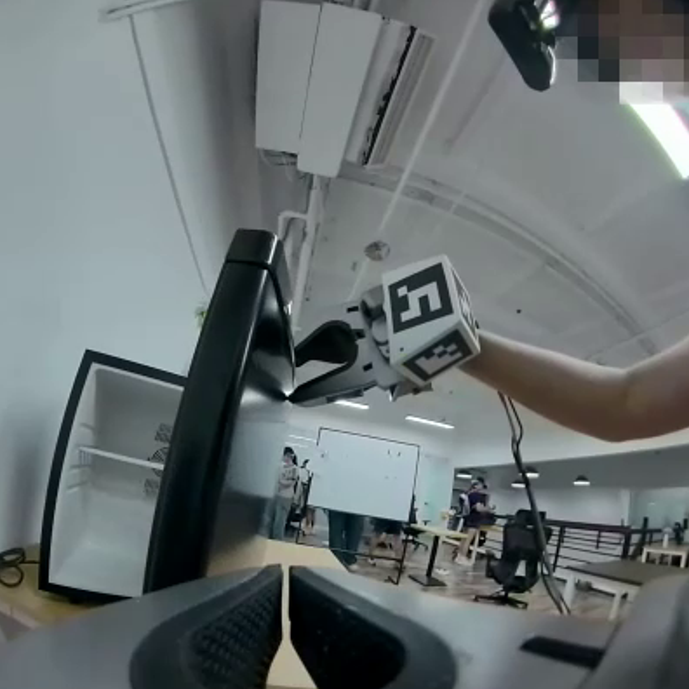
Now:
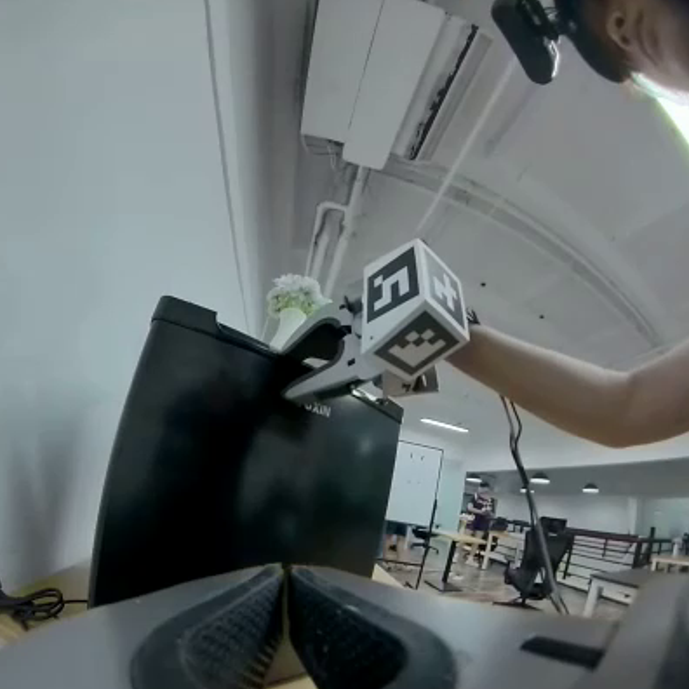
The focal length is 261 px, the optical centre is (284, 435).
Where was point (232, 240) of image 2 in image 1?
[191, 257]
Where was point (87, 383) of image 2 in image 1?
[52, 396]
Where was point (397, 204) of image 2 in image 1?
[363, 208]
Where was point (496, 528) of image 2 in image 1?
[485, 522]
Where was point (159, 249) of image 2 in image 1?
[110, 279]
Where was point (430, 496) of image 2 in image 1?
[408, 491]
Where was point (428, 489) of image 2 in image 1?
[406, 485]
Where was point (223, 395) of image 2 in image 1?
moved
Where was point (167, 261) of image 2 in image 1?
[120, 287]
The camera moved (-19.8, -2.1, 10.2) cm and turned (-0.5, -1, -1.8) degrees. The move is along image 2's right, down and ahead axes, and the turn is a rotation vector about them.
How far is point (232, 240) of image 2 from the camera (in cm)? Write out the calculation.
Same point in image 1: (191, 257)
Lens distortion: too large to triangulate
Estimated depth ≈ 118.2 cm
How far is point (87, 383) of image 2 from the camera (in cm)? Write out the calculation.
Same point in image 1: (52, 396)
Lens distortion: too large to triangulate
Estimated depth ≈ 49.7 cm
